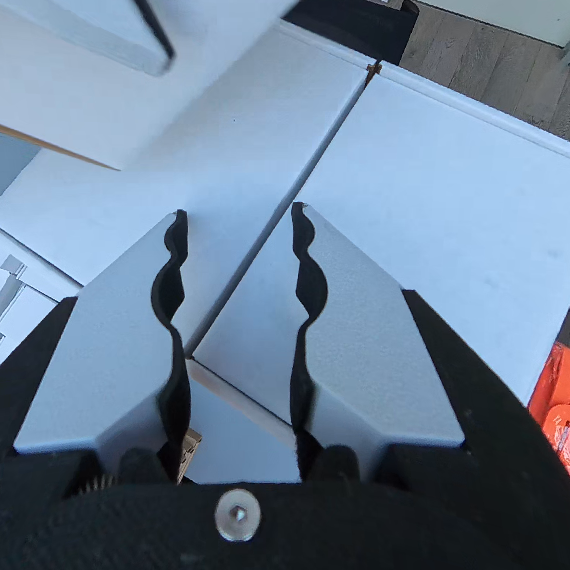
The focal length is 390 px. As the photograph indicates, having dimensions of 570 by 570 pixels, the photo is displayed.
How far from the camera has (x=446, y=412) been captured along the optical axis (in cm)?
7.3

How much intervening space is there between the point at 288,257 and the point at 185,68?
0.08 metres

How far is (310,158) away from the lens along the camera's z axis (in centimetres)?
15.8

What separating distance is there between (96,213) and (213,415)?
82.4cm

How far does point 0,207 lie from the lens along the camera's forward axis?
0.14m

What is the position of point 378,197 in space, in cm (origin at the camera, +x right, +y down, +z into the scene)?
(3.7, -3.6, 15.7)

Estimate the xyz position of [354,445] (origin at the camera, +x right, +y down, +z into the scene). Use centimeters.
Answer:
(1.1, 2.7, 7.1)

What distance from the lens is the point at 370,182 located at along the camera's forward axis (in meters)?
0.16

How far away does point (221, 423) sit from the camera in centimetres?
89.8

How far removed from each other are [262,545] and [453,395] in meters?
0.04

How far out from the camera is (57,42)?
81 millimetres

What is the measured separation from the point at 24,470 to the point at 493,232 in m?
0.16

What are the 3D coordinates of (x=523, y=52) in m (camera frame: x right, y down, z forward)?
(1.203, -1.200, 2.002)

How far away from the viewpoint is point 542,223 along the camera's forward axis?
0.530 ft

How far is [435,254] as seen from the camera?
0.15 m

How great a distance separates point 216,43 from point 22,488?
93 millimetres

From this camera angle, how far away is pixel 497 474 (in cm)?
6.5
